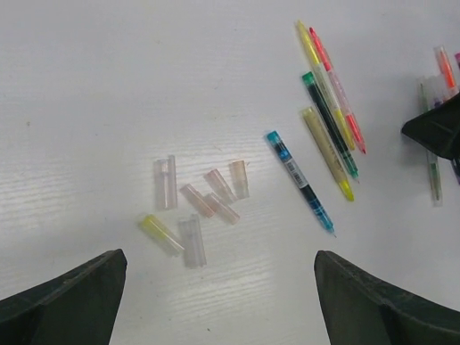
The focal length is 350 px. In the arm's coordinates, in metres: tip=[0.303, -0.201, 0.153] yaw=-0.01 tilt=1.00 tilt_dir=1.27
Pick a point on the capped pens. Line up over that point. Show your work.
Capped pens: at (435, 180)
Going straight down, the gripper lands at: (154, 248)
Error right in the picture ≈ 0.332 m
Error up in the picture ≈ 0.073 m
Picture right, in the arm's axes = (cos(yaw), sin(yaw)) = (cos(-0.01), sin(-0.01)) = (1.000, -0.010)
Picture up, in the arm's axes = (-sin(yaw), cos(yaw)) = (0.010, 1.000)
Move = error right * picture right + error up * picture up = 0.332 * (1.000, -0.010) + 0.073 * (0.010, 1.000) = (0.333, 0.070) m
Target = tip + move = (0.303, -0.201) + (0.333, 0.070) = (0.636, -0.131) m
Distance to move = sqrt(0.333^2 + 0.070^2) = 0.340 m
Lined up already (within 0.02 m)? 0.340 >= 0.02, so no
